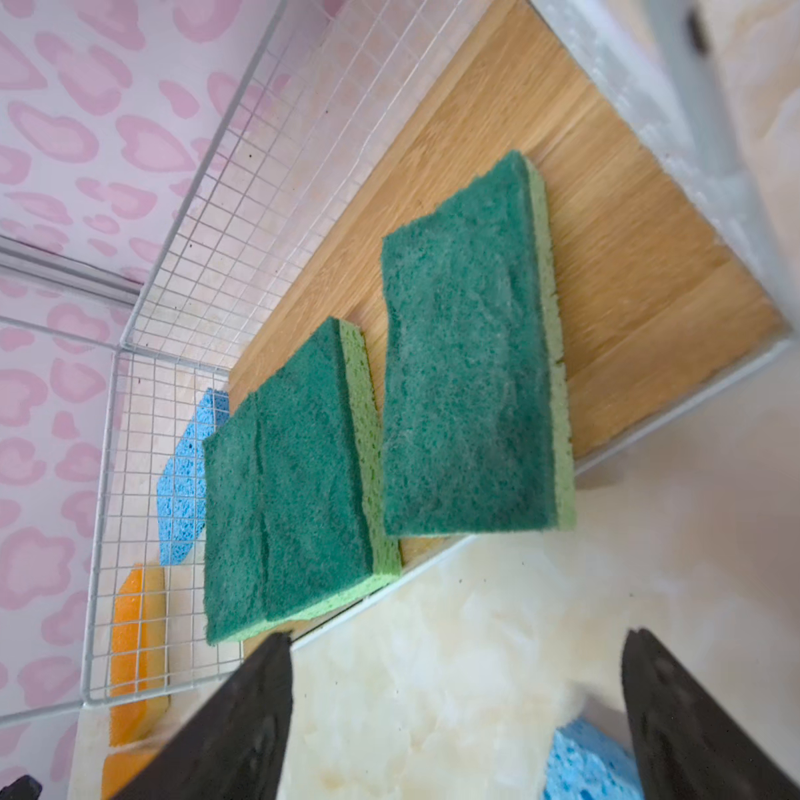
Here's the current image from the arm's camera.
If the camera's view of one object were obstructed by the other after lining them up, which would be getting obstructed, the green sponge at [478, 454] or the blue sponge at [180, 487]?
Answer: the blue sponge
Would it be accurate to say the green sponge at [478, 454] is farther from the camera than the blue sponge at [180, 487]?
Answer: no
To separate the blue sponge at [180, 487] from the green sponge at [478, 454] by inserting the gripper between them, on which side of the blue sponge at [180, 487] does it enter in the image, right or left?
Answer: right
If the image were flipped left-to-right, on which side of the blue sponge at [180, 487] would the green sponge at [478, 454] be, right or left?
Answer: left
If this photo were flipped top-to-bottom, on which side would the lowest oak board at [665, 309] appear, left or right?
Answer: right
